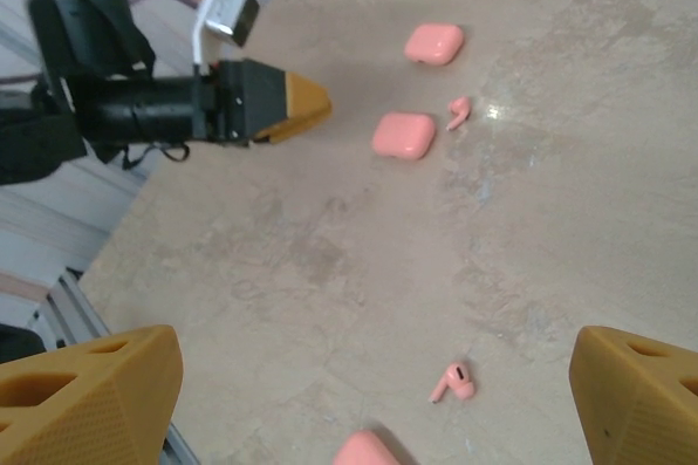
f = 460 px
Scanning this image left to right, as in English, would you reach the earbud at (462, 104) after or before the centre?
after

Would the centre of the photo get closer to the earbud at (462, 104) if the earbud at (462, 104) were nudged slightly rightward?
no

